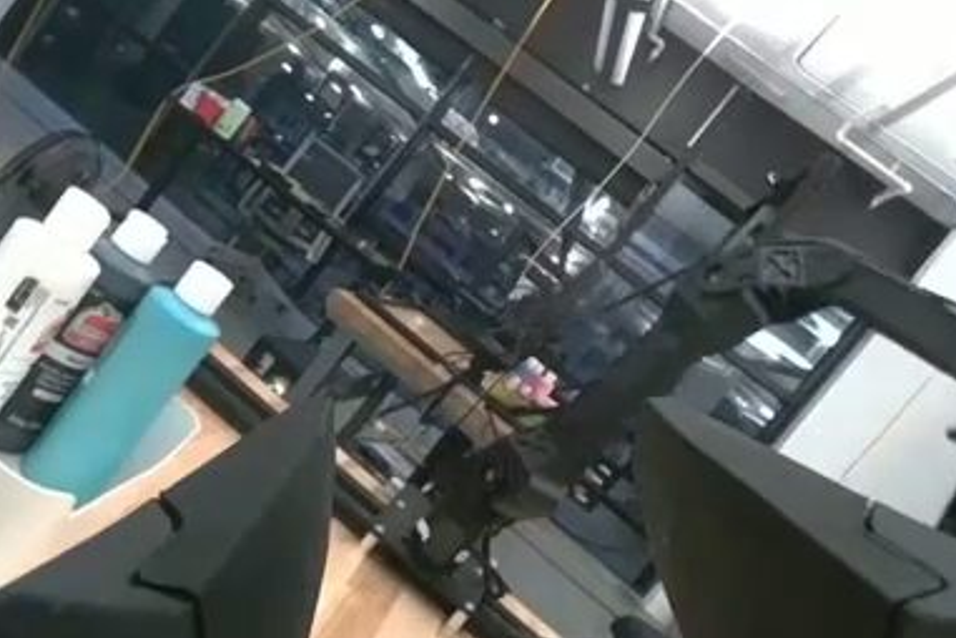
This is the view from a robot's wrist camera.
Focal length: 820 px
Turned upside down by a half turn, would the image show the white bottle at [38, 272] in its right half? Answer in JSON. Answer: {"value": "yes"}
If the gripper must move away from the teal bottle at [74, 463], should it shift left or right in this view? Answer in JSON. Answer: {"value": "right"}
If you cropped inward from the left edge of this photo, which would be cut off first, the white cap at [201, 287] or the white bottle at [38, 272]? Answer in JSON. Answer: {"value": "the white bottle"}
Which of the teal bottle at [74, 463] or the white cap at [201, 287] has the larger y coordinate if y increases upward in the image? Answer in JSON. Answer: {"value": "the white cap"}
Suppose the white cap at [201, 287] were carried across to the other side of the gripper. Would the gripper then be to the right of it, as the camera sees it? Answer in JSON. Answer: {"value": "no"}
